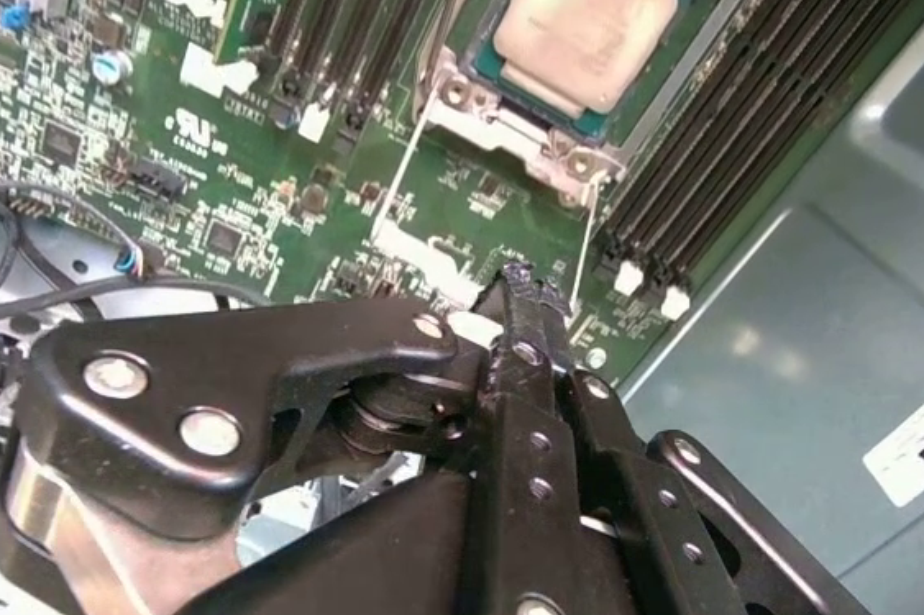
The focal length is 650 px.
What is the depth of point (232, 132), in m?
0.21
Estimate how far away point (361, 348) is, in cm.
9.8
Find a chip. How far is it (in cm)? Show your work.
Position in the image: (59, 145)
Edges: (41, 138), (78, 150)
Size in the image = √((78 - 41)² + (150 - 138)²) = 39 px
Physical size ≈ 1.2 cm
Distance from the camera = focal length × physical size / size in the image = 650 × 1.2 / 39 = 20.0 cm
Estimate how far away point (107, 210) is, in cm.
22.7
